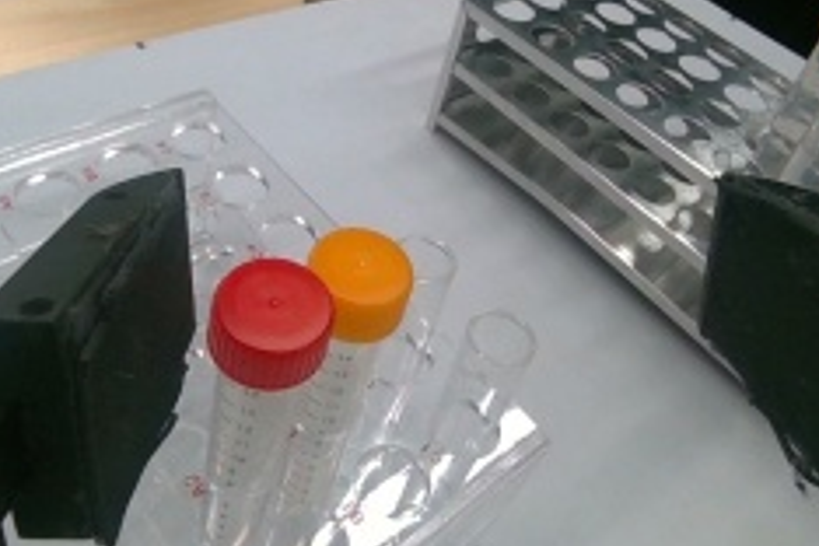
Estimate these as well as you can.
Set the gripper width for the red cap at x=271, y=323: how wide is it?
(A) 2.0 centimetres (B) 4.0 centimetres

A

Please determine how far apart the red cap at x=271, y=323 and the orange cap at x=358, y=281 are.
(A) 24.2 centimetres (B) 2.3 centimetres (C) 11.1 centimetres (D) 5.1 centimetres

B

